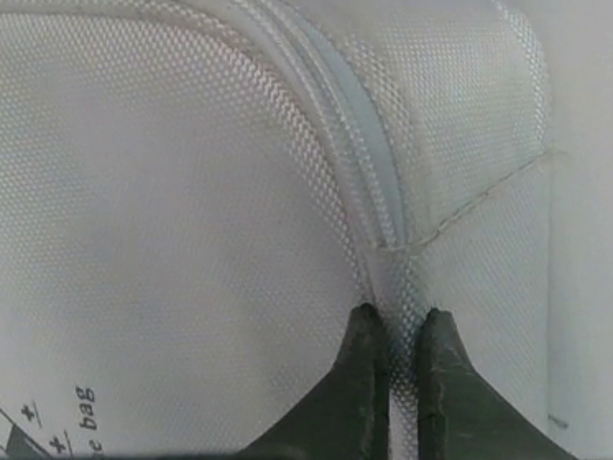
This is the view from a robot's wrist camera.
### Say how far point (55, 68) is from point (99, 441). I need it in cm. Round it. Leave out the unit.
10

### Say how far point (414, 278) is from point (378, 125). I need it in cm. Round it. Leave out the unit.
3

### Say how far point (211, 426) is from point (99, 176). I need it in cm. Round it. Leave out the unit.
6

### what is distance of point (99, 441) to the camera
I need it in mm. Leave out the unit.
205

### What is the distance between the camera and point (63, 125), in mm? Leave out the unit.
166

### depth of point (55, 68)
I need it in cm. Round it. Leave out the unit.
16

